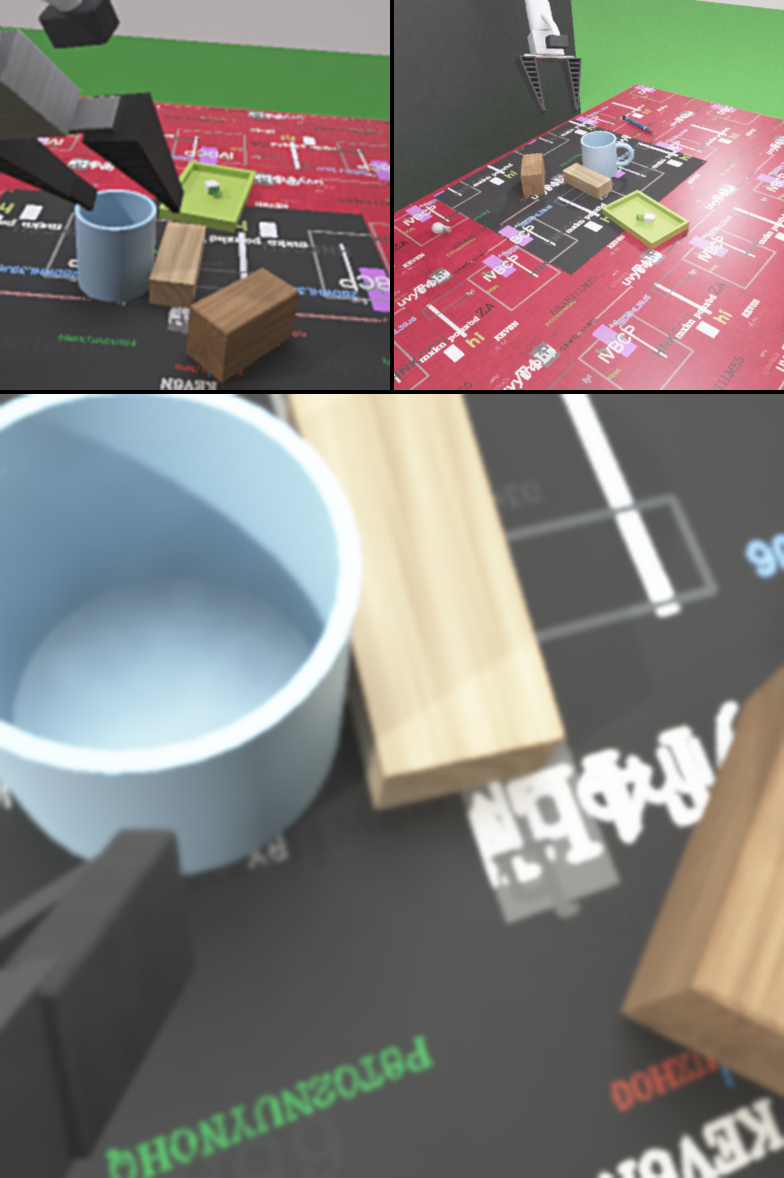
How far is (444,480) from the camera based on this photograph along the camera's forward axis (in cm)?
25.4

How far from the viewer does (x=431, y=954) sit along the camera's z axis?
9.91 inches

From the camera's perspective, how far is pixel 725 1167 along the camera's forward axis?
244 millimetres

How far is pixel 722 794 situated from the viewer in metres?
0.251

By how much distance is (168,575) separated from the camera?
10.48 inches

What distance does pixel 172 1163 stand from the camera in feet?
0.779

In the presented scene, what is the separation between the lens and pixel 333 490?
0.194 metres
